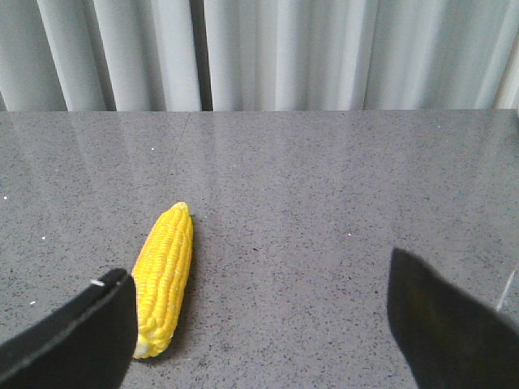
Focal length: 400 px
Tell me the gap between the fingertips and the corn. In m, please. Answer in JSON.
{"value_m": 0.229}
